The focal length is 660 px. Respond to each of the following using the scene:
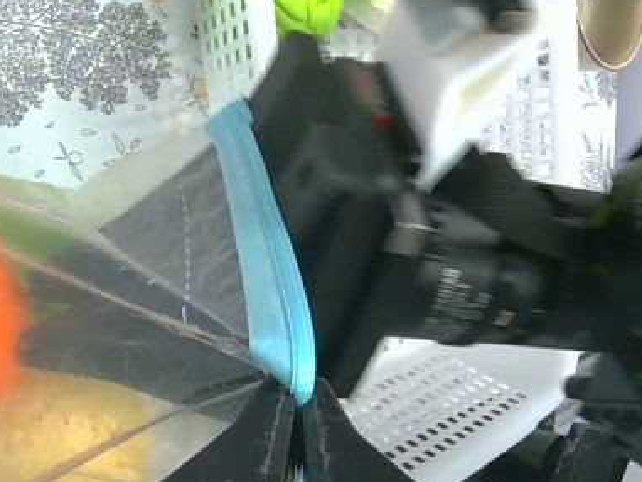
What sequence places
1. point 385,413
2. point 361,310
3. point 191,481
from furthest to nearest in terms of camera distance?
1. point 385,413
2. point 361,310
3. point 191,481

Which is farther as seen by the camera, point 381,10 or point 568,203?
point 381,10

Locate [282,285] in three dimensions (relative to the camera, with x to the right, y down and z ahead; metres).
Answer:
(-0.008, 0.010, 0.143)

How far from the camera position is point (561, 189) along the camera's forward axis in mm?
213

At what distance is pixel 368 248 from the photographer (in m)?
0.162

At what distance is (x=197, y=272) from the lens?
0.174m

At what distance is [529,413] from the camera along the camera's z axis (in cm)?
45.7

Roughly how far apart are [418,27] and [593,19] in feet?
1.830

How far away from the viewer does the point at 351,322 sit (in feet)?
0.587

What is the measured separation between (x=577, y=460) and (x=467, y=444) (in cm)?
13.9

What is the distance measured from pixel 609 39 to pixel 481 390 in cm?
35.3

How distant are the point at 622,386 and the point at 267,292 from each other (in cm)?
15.0

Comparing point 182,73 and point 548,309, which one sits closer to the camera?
point 548,309

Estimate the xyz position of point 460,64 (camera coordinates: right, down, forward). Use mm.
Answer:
(31, -39, 153)

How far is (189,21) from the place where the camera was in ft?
1.241

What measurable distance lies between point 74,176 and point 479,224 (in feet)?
0.741

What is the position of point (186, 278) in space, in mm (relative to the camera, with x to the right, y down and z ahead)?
(-36, 10, 176)

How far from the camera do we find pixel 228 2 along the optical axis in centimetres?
31.5

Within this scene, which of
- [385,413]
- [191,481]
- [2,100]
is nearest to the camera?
[191,481]

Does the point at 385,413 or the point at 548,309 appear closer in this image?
the point at 548,309

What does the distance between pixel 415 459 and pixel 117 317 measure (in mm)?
280

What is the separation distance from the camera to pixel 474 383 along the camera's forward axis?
19.29 inches

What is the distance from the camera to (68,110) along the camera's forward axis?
0.334 meters
